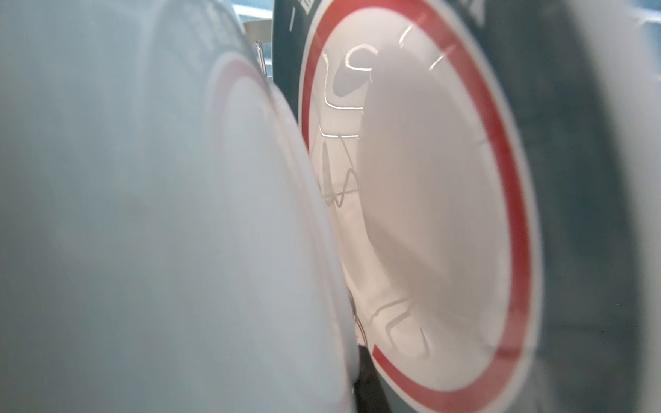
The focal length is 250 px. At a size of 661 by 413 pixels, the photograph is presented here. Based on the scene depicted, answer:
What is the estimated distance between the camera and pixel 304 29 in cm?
13.6

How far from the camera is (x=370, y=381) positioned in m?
0.072

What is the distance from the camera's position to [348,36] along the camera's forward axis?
11.1 centimetres

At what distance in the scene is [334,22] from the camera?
114 millimetres

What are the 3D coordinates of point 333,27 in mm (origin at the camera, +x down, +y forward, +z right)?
(-75, 116, 2)

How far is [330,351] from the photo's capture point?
3.24 inches

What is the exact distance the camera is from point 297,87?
0.521ft

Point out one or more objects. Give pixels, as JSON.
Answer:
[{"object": "red-ringed plate", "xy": [421, 212]}]

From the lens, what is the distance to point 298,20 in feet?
0.452

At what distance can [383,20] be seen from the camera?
90mm
